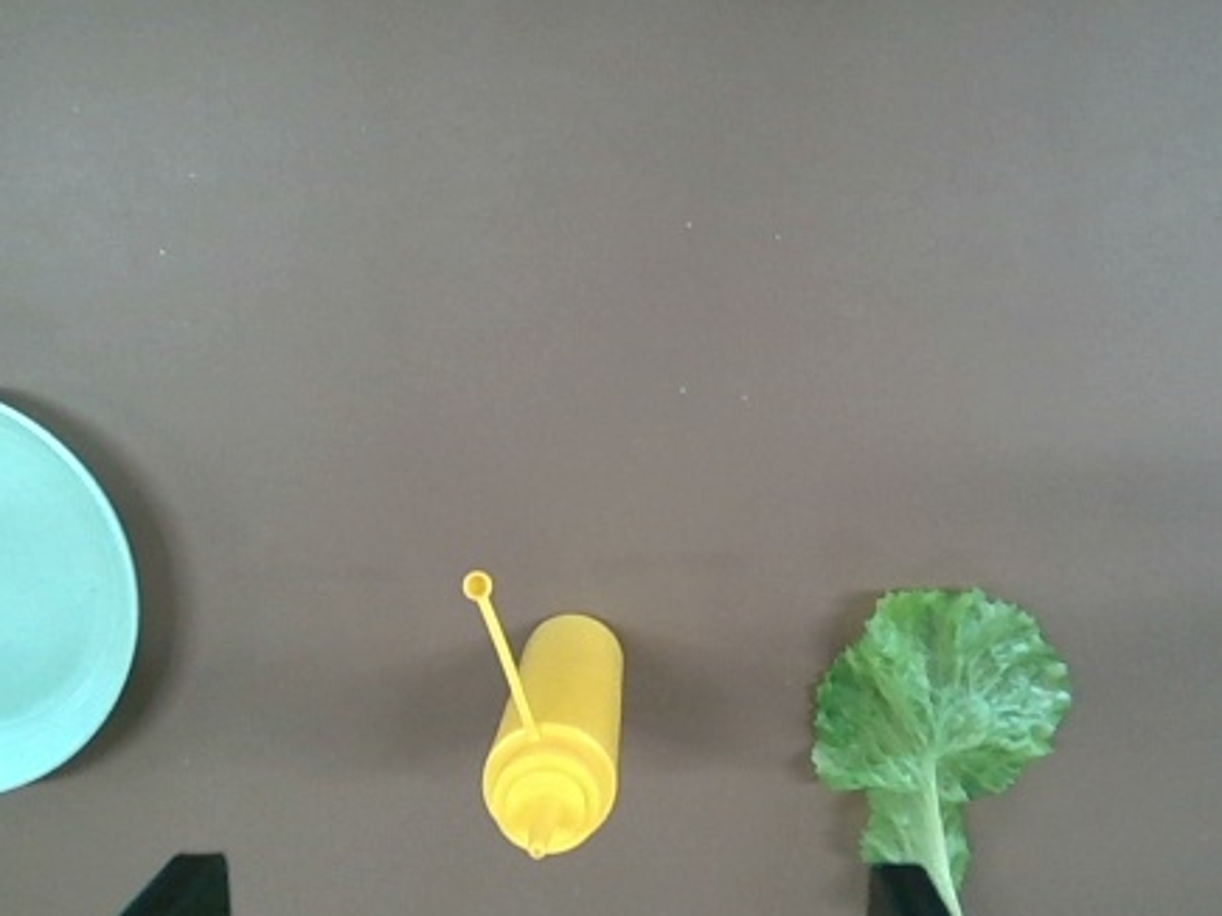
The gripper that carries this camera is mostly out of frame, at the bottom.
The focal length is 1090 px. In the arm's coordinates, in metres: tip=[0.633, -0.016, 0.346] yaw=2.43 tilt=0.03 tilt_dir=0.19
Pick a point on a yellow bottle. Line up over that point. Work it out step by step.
Yellow bottle: pixel (552, 765)
Going straight down, the gripper lands at: (616, 513)
Error right in the image ≈ -0.019 m
Error up in the image ≈ -0.064 m
Image right, in the arm's axes = (cos(yaw), sin(yaw)) = (cos(2.43), sin(2.43)) = (-0.757, 0.653)
Image up, in the arm's axes = (-sin(yaw), cos(yaw)) = (-0.653, -0.757)
Move = error right · image right + error up · image up = -0.019 · (-0.757, 0.653) + (-0.064) · (-0.653, -0.757) = (0.056, 0.036) m
New position = tip + move = (0.633, -0.016) + (0.056, 0.036) = (0.689, 0.020) m
Distance to move = √(0.056² + 0.036²) = 0.067 m
Lined up already (within 0.02 m)? 0.067 ≥ 0.02, so no
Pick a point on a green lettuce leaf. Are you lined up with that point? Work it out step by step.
Green lettuce leaf: pixel (945, 698)
Going straight down, the gripper lands at: (616, 513)
Error right in the image ≈ 0.152 m
Error up in the image ≈ -0.086 m
Image right, in the arm's axes = (cos(yaw), sin(yaw)) = (cos(2.43), sin(2.43)) = (-0.757, 0.653)
Image up, in the arm's axes = (-sin(yaw), cos(yaw)) = (-0.653, -0.757)
Move = error right · image right + error up · image up = 0.152 · (-0.757, 0.653) + (-0.086) · (-0.653, -0.757) = (-0.059, 0.164) m
New position = tip + move = (0.633, -0.016) + (-0.059, 0.164) = (0.574, 0.148) m
Distance to move = √((-0.059)² + 0.164²) = 0.174 m
Lined up (within 0.02 m)? 0.174 ≥ 0.02, so no
